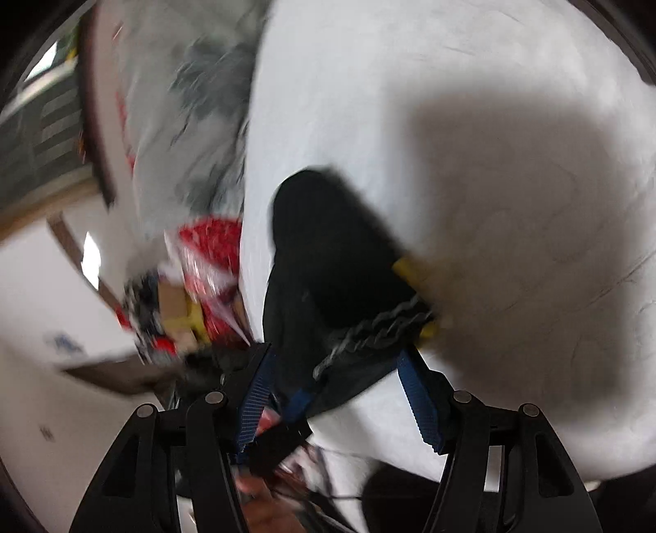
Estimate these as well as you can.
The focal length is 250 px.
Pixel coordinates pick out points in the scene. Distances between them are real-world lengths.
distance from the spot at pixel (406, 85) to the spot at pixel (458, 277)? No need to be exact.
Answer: 0.09 metres
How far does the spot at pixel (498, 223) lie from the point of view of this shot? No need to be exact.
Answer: 0.07 metres
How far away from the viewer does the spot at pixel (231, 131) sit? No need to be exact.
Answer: 0.38 metres
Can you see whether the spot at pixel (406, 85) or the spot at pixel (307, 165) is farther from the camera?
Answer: the spot at pixel (307, 165)
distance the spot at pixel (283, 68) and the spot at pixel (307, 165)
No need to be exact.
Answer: 0.13 metres
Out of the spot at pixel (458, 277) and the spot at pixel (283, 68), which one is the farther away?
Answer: the spot at pixel (283, 68)
